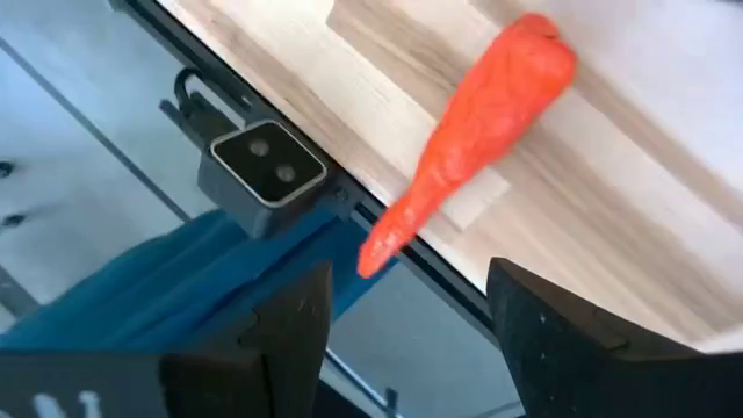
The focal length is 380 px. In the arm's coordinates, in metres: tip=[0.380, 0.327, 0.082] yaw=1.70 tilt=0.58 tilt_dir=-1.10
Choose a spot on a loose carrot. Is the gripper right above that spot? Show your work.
Loose carrot: pixel (476, 132)
Going straight down, the gripper lands at: (496, 171)
Error right in the image ≈ -0.002 m
Error up in the image ≈ 0.028 m
Image right, in the arm's axes = (cos(yaw), sin(yaw)) = (cos(1.70), sin(1.70)) = (-0.129, 0.992)
Image up, in the arm's axes = (-sin(yaw), cos(yaw)) = (-0.992, -0.129)
Move = error right * image right + error up * image up = -0.002 * (-0.129, 0.992) + 0.028 * (-0.992, -0.129) = (-0.028, -0.006) m
New position = tip + move = (0.380, 0.327) + (-0.028, -0.006) = (0.352, 0.321) m
Length of the move = sqrt((-0.028)^2 + (-0.006)^2) = 0.029 m
Lined up (within 0.02 m)? 0.029 >= 0.02, so no
